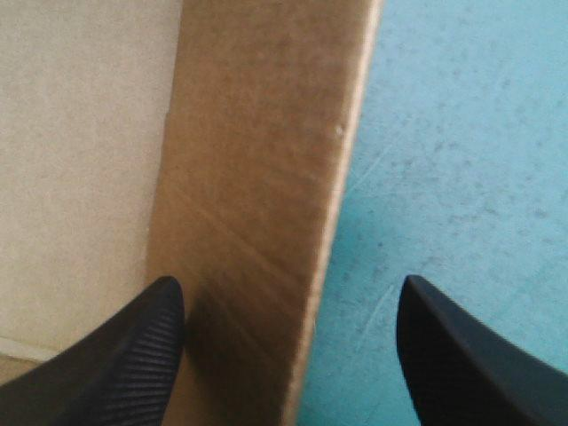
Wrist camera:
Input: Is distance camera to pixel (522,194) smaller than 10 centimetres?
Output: no
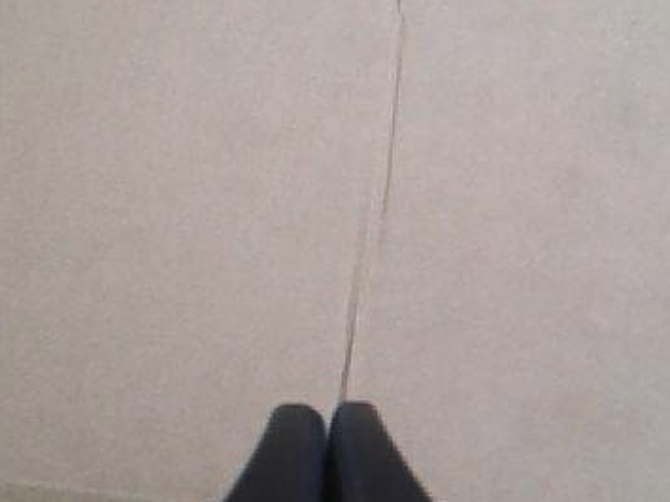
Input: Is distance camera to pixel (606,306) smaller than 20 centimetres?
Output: no
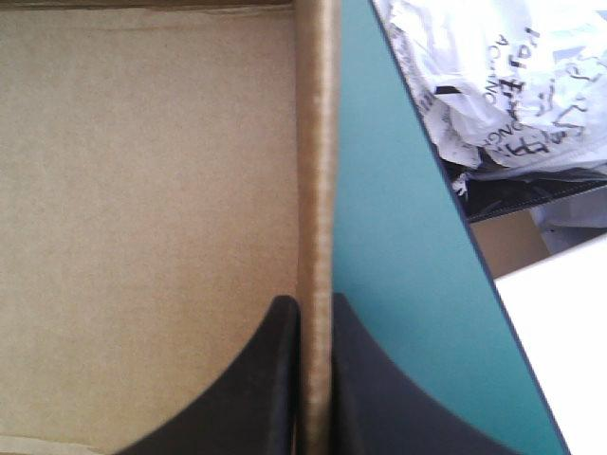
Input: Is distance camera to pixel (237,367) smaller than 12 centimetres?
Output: yes
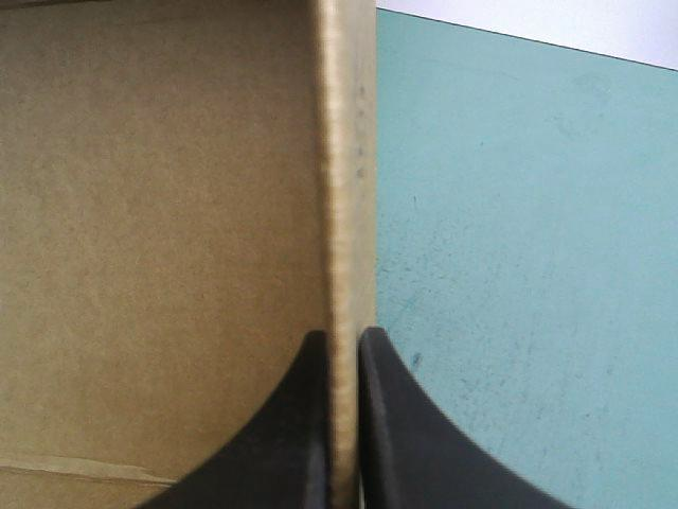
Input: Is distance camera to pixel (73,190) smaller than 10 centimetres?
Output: no
